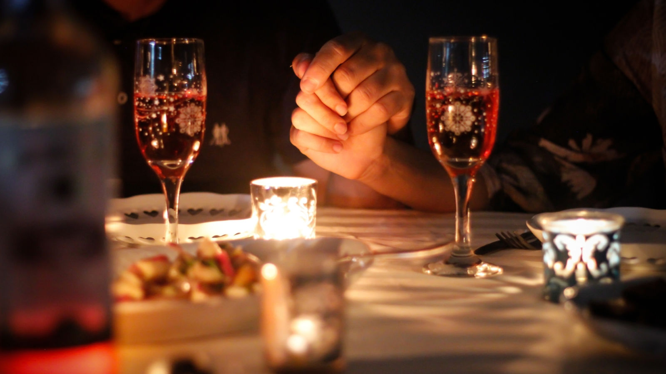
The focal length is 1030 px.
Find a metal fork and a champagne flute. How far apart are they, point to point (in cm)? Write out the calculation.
Metal fork: at (519, 240), depth ≈ 89.9 cm
Champagne flute: at (463, 131), depth ≈ 84.7 cm
Offset across the image ≈ 10.7 cm
Depth offset = 89.9 - 84.7 = 5.2 cm
Total distance = sqrt(offset across the image^2 + depth offset^2) = sqrt(10.7^2 + 5.2^2) = 11.9 cm
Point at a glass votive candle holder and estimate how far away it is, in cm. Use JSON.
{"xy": [303, 309], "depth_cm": 59.0}
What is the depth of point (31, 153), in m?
0.531
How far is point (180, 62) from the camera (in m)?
0.893
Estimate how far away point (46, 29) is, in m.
0.534
